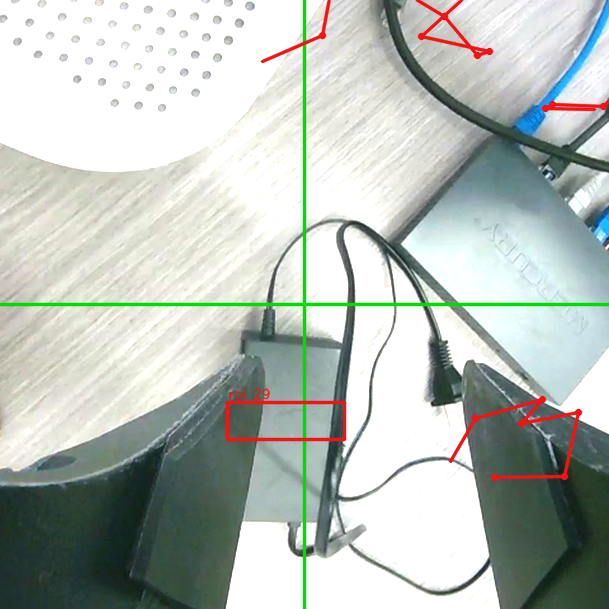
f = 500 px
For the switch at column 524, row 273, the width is 101 mm.
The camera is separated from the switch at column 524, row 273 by 322 mm.
